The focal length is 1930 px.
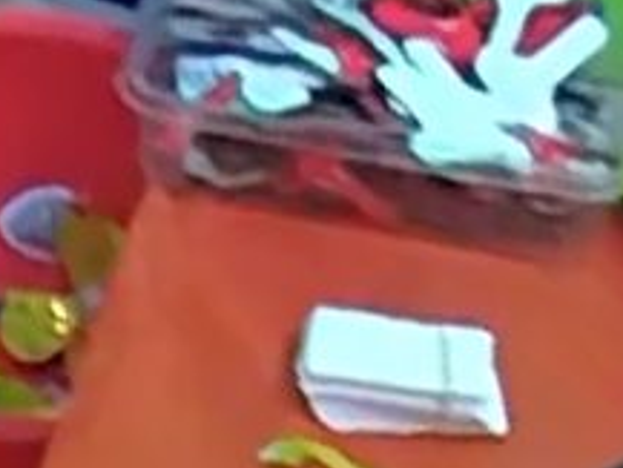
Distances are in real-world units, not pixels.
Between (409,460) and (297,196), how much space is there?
129mm

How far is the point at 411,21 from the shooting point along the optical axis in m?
0.675

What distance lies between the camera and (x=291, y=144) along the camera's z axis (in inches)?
24.18

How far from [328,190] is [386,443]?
119 mm

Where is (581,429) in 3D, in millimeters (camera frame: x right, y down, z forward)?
(81, 58, 574)

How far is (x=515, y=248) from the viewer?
0.643 meters

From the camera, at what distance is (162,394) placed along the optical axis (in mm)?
570

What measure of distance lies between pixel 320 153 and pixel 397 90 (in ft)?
0.173

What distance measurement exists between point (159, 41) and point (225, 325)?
5.23 inches

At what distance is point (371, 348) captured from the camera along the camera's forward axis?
556 millimetres

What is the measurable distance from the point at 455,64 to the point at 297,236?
86 mm

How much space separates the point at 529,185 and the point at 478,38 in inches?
2.40

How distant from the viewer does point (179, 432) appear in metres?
0.557

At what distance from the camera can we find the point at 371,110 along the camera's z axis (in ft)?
2.096

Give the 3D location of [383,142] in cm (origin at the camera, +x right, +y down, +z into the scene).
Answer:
(2.3, -2.9, 61.5)

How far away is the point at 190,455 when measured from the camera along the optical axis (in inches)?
21.59

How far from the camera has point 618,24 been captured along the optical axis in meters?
0.682

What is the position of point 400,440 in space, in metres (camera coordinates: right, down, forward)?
(0.026, 0.059, 0.553)
